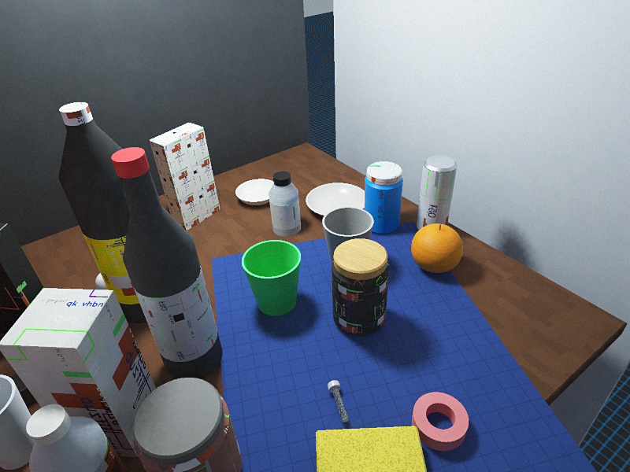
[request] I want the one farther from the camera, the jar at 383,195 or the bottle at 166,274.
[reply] I'd go with the jar.
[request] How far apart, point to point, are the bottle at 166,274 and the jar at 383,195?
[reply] 15.8 inches
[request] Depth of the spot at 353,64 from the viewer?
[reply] Its depth is about 40.5 inches.
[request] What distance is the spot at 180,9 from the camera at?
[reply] Looks like 31.5 inches.
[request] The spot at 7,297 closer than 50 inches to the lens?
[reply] yes
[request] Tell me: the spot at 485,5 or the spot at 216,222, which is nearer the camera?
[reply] The closer one is the spot at 485,5.
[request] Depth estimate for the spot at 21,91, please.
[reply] The spot at 21,91 sits about 28.2 inches away.
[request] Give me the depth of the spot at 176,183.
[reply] Its depth is about 30.8 inches.
